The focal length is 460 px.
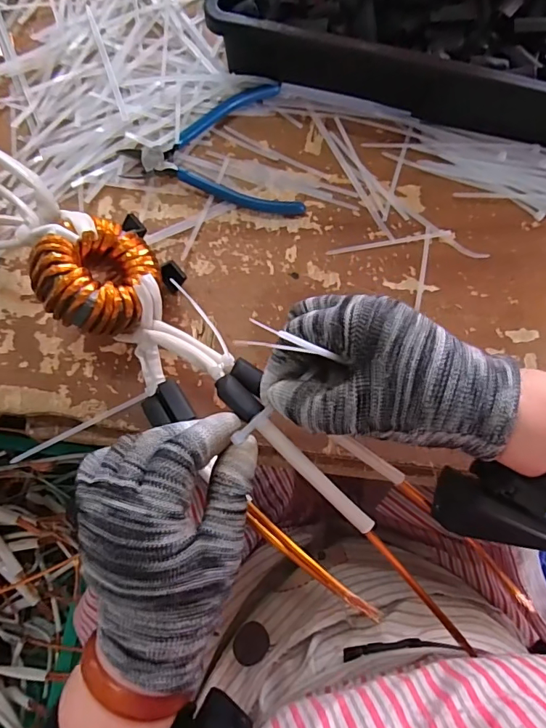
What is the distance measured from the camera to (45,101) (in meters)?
0.391

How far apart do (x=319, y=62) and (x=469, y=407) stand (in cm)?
31.3

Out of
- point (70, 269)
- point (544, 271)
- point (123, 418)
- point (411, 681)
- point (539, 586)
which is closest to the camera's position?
point (411, 681)

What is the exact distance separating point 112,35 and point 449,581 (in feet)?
1.867

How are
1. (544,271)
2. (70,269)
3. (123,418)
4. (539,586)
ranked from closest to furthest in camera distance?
1. (70,269)
2. (123,418)
3. (544,271)
4. (539,586)

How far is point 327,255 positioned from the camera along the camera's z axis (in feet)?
1.206

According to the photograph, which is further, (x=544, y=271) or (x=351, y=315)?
(x=544, y=271)

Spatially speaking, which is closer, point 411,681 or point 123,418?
point 411,681

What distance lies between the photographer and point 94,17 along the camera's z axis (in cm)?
40.9

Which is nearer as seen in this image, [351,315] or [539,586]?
[351,315]

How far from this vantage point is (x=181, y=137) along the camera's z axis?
0.385 metres

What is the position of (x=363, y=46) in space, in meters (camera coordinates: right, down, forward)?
(0.070, -0.244, 0.352)

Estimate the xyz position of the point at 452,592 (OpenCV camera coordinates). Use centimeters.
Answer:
(15.2, 19.3, 38.7)

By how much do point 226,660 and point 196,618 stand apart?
193 mm

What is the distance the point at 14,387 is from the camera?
330mm

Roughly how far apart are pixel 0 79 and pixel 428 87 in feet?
1.196

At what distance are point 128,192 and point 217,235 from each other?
83mm

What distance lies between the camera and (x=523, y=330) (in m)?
0.355

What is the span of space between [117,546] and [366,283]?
257 millimetres

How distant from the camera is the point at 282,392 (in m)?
0.233

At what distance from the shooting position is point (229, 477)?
0.241 meters

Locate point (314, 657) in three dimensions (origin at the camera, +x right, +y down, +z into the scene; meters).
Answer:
(0.031, 0.222, 0.345)

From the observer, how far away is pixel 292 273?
36.2 centimetres
